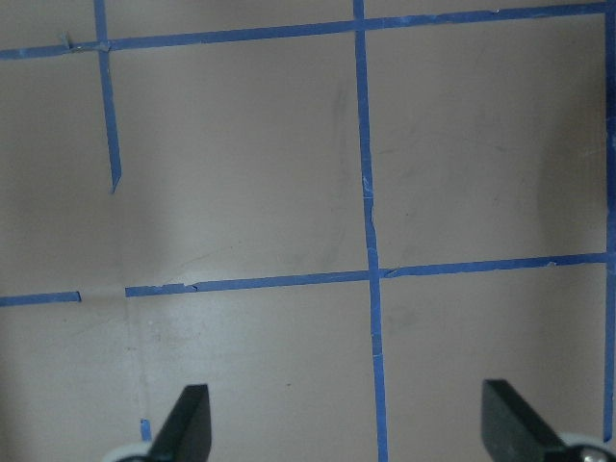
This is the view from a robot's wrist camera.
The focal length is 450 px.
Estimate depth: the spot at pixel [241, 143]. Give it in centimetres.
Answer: The camera is 43 centimetres from the spot at pixel [241, 143].
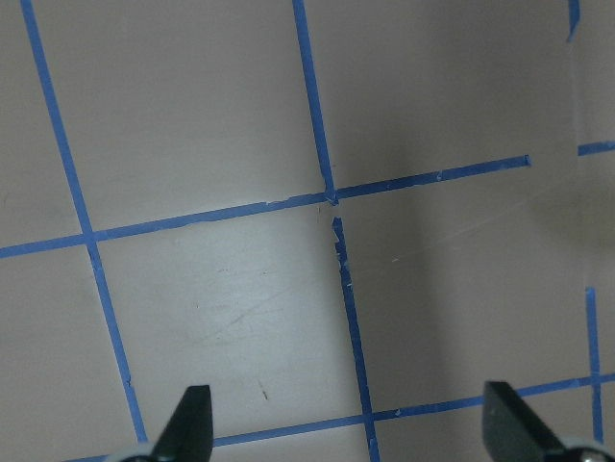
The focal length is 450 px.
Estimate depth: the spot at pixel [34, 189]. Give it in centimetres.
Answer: The camera is 42 centimetres from the spot at pixel [34, 189].
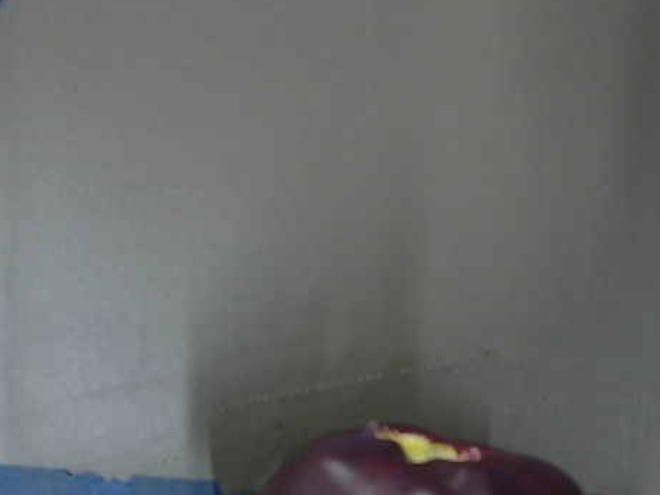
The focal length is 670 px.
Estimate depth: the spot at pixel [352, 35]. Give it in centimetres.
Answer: The camera is 15 centimetres from the spot at pixel [352, 35].
